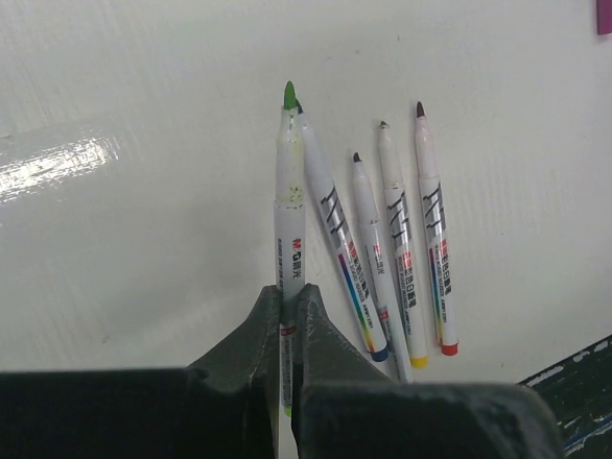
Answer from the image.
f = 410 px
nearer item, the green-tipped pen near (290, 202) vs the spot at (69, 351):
The green-tipped pen near (290, 202).
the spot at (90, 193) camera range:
16 cm.
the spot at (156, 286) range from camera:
17 cm.
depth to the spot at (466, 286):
22 cm.
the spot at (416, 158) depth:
20 cm.
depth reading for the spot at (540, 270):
24 cm.
